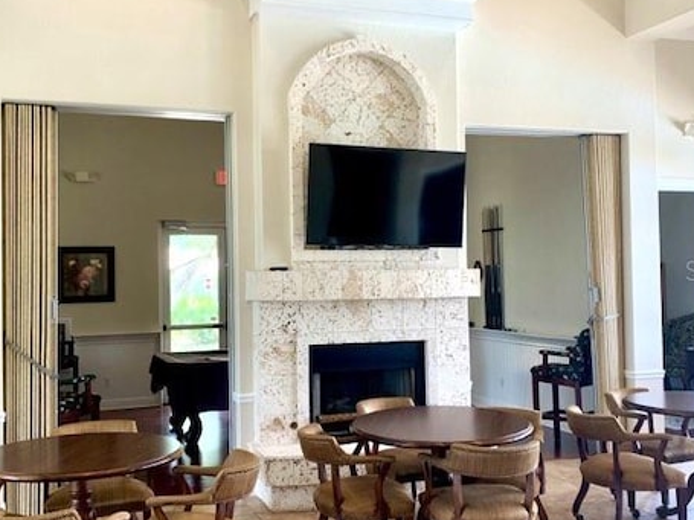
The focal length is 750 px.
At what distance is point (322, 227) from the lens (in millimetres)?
5602

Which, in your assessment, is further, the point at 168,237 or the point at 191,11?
the point at 168,237

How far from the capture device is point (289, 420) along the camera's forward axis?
18.3 ft

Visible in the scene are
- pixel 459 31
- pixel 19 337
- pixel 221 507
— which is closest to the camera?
pixel 221 507

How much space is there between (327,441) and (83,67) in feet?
10.6

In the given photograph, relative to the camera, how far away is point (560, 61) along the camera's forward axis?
22.1ft

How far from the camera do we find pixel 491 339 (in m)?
9.15

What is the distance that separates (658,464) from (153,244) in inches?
285

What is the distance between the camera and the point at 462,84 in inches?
253

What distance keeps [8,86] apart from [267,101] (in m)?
1.82

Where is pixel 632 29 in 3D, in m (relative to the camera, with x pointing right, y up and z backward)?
(2.58, 2.09, -6.91)

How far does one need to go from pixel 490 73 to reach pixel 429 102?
2.73 ft

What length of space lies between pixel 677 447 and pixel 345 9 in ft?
13.0

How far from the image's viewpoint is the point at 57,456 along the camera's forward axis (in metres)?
3.65

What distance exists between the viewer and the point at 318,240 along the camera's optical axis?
18.4 ft

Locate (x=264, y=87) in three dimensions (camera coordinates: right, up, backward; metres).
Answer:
(-0.62, 1.29, -5.60)

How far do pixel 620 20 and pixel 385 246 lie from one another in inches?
127

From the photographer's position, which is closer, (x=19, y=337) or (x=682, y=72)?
(x=19, y=337)

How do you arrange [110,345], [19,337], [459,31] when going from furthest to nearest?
[110,345] → [459,31] → [19,337]

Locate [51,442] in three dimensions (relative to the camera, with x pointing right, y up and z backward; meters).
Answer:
(-1.60, -0.99, -3.98)

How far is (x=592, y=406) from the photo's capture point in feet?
23.7

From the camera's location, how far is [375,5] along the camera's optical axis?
5.85 metres

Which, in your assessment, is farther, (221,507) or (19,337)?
(19,337)
